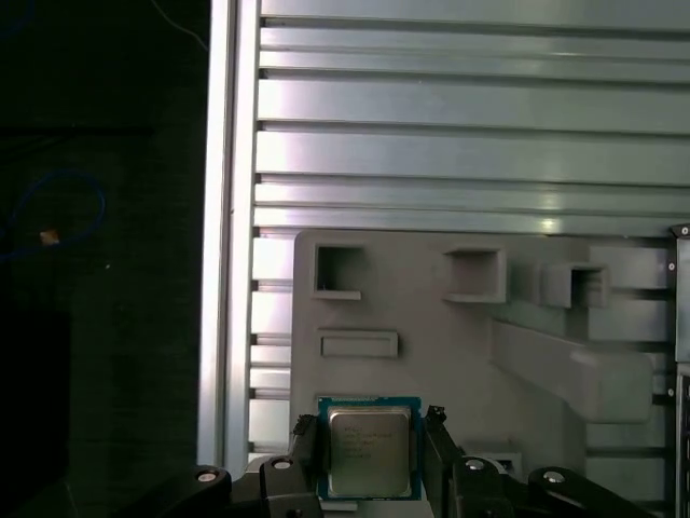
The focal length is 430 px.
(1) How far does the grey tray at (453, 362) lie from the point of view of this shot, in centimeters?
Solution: About 31.2 cm
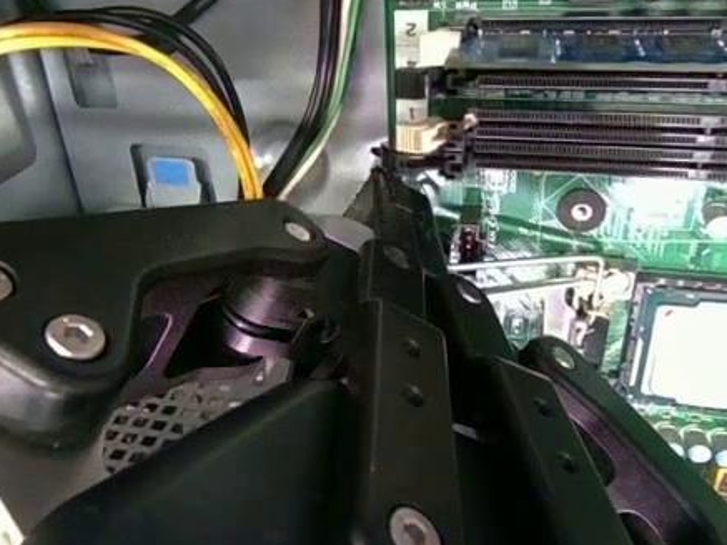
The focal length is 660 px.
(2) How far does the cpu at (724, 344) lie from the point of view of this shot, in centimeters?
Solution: About 17.1 cm
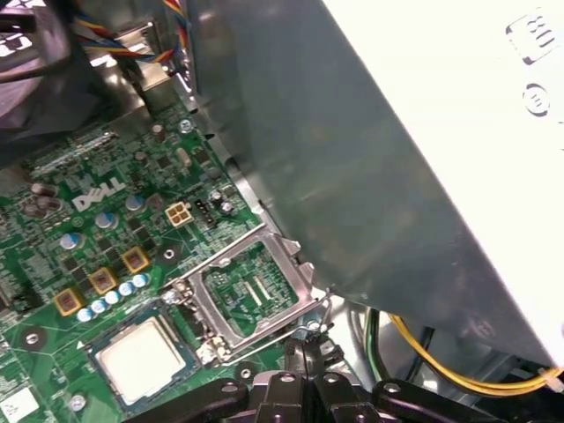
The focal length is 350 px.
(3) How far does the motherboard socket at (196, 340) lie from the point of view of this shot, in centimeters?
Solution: About 18.0 cm
